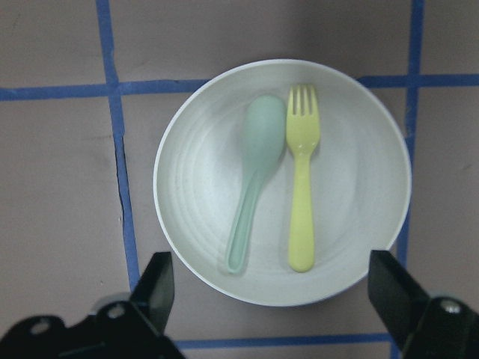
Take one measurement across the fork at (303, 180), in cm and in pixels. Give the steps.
Physical size ≈ 15.6 cm
Opposite edges: (303, 84), (303, 271)
Apparent size = 271 − 84 = 187 px
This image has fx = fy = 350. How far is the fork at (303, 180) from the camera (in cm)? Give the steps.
Depth = focal length × physical size / apparent size = 350 × 15.6 / 187 = 29.2 cm
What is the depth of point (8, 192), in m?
0.295
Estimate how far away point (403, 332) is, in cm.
11.3
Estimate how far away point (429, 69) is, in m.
0.278
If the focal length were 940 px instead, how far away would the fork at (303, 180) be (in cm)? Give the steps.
Depth = focal length × physical size / apparent size = 940 × 15.6 / 187 = 78.4 cm
